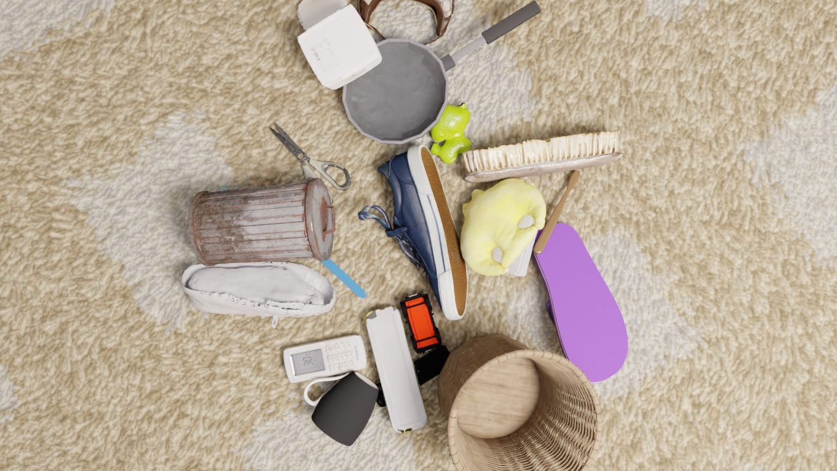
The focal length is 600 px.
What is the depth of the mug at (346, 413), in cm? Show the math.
Edges: (309, 383), (367, 422)
True size parallel to the image plane ≈ 11.6 cm
Size in pixels = √((367 - 309)² + (422 - 383)²) = 70 px
Depth = focal length × true size / size in pixels = 600 × 11.6 / 70 = 99.4 cm
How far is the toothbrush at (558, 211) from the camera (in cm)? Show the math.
Edges: (577, 170), (536, 253)
True size parallel to the image plane ≈ 15.7 cm
Size in pixels = √((577 - 536)² + (253 - 170)²) = 93 px
Depth = focal length × true size / size in pixels = 600 × 15.7 / 93 = 101.3 cm
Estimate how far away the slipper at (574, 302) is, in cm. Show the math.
Edges: (555, 224), (611, 376)
True size parallel to the image plane ≈ 27.2 cm
Size in pixels = √((611 - 555)² + (376 - 224)²) = 162 px
Depth = focal length × true size / size in pixels = 600 × 27.2 / 162 = 100.7 cm
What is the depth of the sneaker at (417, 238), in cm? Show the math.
Edges: (399, 153), (452, 320)
True size parallel to the image plane ≈ 29.1 cm
Size in pixels = √((452 - 399)² + (320 - 153)²) = 175 px
Depth = focal length × true size / size in pixels = 600 × 29.1 / 175 = 99.8 cm
